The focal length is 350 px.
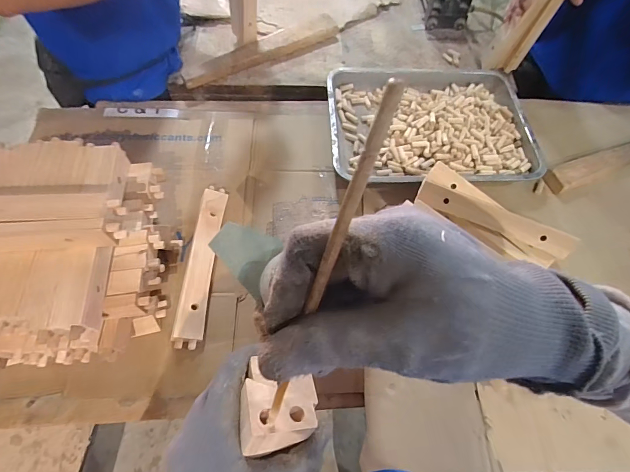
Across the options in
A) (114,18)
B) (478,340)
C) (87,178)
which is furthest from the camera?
(114,18)

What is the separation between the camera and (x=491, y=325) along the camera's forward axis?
0.409ft

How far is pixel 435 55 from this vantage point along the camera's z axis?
82.6cm

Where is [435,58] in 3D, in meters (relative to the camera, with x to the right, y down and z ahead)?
(0.284, -0.416, 0.818)

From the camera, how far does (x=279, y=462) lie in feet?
0.698

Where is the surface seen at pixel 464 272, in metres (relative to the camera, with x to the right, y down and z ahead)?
(0.054, 0.013, 0.125)

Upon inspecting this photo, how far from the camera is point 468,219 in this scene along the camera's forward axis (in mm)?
573

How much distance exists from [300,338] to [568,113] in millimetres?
909

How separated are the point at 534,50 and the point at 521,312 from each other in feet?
3.478

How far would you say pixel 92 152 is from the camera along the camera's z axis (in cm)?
50.2

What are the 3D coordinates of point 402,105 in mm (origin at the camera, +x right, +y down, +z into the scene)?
(182, -268, 724)

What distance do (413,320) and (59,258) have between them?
0.449 metres

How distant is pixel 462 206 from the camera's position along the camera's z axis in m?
0.570

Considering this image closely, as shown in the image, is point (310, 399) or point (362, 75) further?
point (362, 75)

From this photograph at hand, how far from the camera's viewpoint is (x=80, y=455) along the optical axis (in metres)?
0.802

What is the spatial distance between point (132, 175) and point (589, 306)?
0.555m

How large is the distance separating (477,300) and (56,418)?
58.4cm

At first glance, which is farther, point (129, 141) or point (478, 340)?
point (129, 141)

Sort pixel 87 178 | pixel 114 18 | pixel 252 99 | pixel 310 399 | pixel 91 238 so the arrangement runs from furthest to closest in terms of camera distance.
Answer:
pixel 252 99 > pixel 114 18 > pixel 87 178 > pixel 91 238 > pixel 310 399

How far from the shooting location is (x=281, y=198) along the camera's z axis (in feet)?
2.158

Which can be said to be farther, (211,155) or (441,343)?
(211,155)

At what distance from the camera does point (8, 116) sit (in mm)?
1700

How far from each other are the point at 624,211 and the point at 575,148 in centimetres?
15.3
